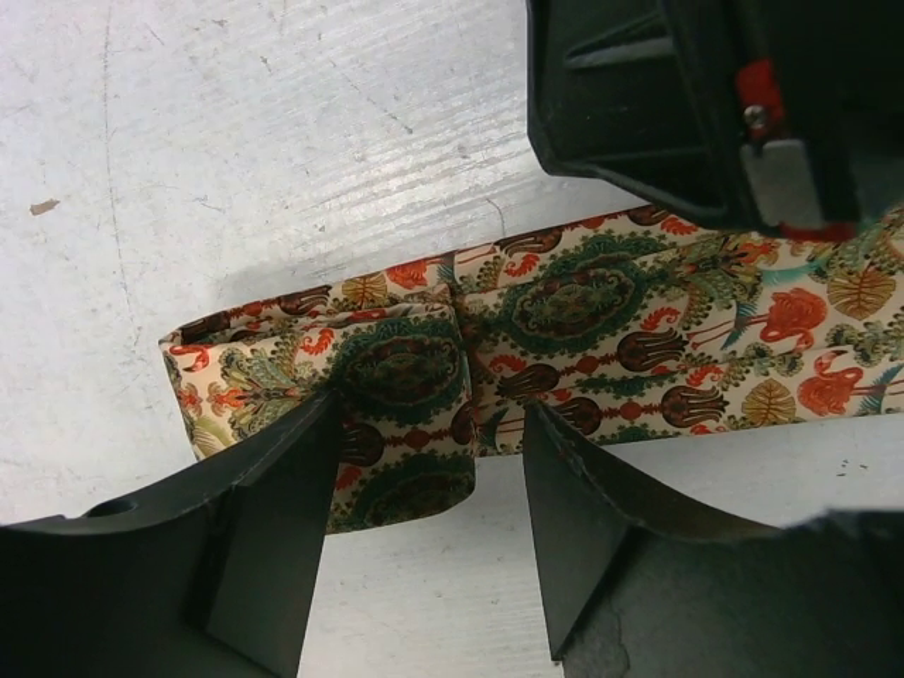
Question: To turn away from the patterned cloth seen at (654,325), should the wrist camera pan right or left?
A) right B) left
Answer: B

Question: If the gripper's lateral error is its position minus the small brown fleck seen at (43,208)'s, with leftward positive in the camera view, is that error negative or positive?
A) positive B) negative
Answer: B

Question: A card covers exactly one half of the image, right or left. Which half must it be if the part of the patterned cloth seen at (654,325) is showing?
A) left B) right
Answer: A

